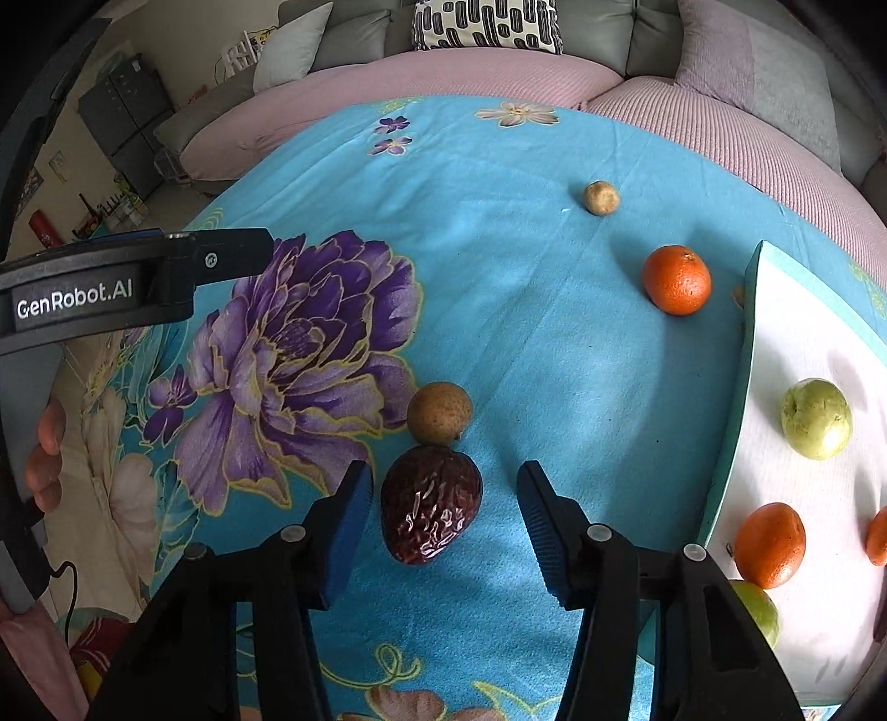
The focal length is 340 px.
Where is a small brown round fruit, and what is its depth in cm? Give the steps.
Position in the image: (439, 414)
Edge pixels: (407, 411), (472, 415)
Size in the image = √((472 - 407)² + (415 - 411)²) = 65 px
Physical size ≈ 2.5 cm
Distance from the camera = focal length · physical size / size in the image = 340 · 2.5 / 65 = 13.1 cm
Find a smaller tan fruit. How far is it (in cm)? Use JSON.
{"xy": [600, 198], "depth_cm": 17.6}
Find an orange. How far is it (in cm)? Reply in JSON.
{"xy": [677, 280], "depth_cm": 13.0}
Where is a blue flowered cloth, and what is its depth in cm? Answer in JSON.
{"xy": [527, 344], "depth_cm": 15.2}
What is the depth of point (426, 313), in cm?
16.9
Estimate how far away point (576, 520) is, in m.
0.082
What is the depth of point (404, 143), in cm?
26.6
